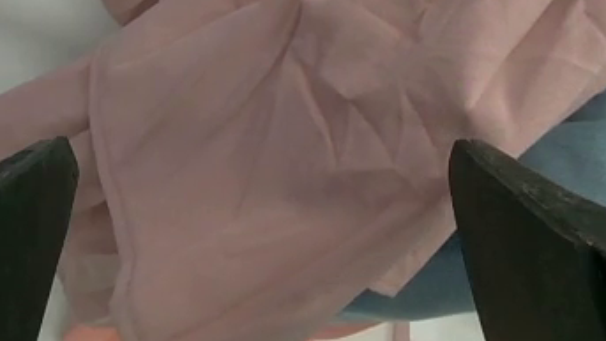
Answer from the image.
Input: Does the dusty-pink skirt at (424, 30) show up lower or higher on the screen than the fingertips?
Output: higher
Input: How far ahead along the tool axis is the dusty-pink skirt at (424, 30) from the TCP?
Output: 4.6 cm
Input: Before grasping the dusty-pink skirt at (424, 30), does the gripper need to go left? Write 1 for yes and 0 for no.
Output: 0
